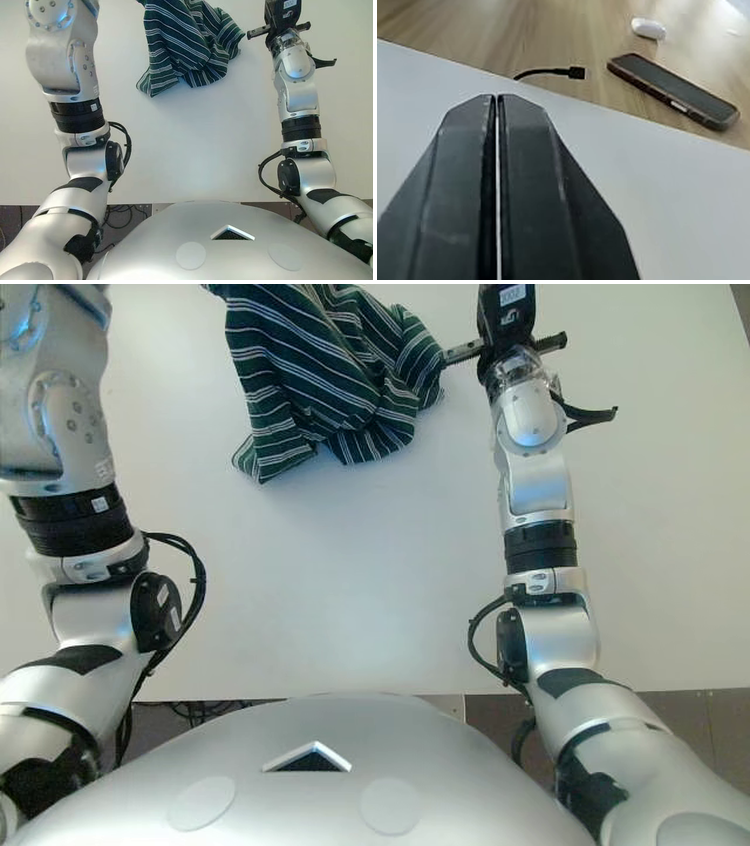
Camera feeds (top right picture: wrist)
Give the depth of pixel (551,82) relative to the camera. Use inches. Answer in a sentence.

The camera sees pixel (551,82) at a depth of 17.1 in.

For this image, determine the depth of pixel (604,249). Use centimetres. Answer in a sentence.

Looking through the camera, pixel (604,249) is about 6.5 cm away.

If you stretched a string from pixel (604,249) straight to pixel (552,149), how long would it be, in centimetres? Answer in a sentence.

Going straight from pixel (604,249) to pixel (552,149) covers 1.8 cm.

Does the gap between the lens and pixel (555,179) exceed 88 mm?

no

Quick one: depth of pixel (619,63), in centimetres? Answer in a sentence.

Relative to the camera, pixel (619,63) sits at a depth of 51.7 cm.

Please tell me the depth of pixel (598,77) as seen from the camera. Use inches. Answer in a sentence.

In this image, the depth of pixel (598,77) is roughly 19.3 in.

